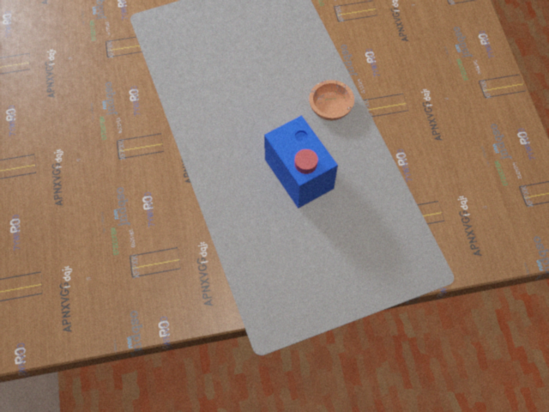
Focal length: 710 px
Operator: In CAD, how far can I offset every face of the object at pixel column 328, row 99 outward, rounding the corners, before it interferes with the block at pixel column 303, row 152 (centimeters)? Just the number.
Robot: 3.7
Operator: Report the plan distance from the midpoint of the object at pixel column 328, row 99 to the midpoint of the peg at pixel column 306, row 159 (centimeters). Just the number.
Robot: 12.2
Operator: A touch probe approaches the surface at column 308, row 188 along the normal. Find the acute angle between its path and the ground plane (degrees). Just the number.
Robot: 0
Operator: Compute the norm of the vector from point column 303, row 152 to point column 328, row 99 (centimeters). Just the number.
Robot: 13.9
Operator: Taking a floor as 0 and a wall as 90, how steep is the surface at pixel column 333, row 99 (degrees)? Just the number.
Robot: 0
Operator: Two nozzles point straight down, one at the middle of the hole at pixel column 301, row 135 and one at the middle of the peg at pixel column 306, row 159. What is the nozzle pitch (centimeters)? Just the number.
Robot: 3.7
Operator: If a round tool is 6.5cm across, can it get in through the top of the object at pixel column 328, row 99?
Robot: Nope.
